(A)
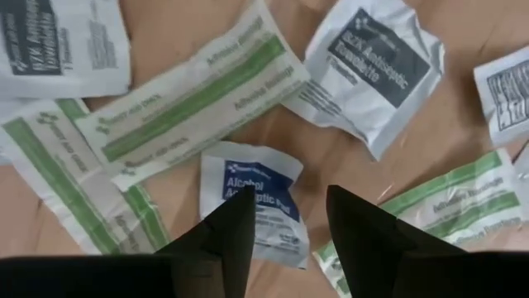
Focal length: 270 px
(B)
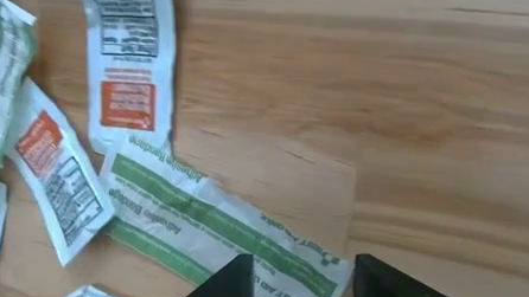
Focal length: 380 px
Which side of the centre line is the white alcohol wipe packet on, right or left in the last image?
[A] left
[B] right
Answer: A
